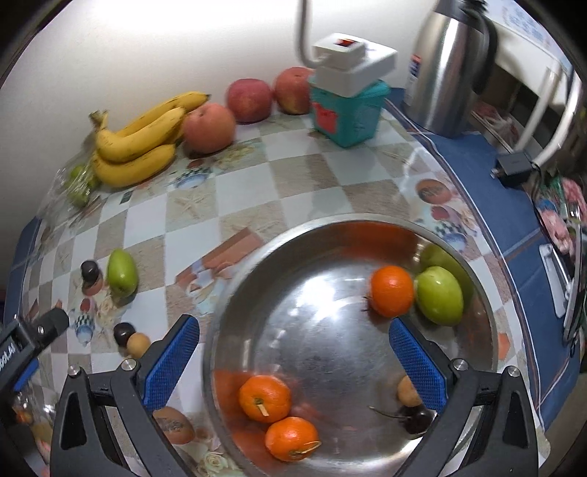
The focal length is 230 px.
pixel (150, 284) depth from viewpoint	7.8 inches
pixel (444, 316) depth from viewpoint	5.6 inches
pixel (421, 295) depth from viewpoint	6.1 inches
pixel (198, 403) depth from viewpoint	5.9 inches
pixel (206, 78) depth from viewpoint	10.9 inches
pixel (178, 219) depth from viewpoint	9.0 inches
